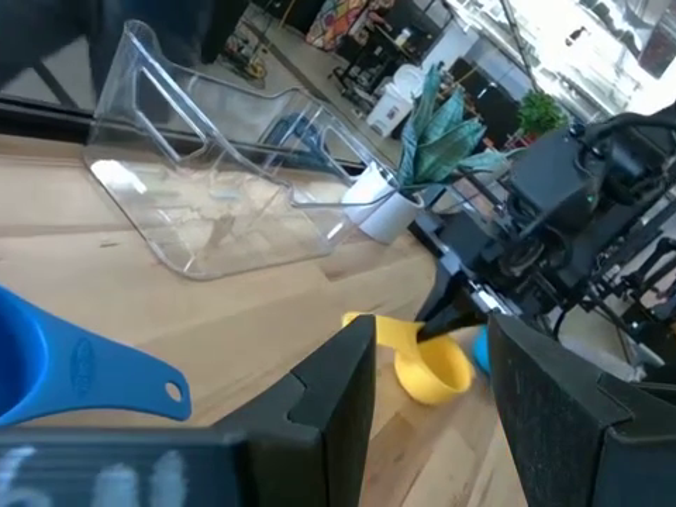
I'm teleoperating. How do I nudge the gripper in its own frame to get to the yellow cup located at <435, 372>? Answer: 1.1 in to the right, 7.7 in down, 10.8 in forward.
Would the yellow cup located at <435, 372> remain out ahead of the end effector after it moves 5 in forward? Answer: Yes.
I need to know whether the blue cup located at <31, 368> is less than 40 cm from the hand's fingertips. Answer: Yes.
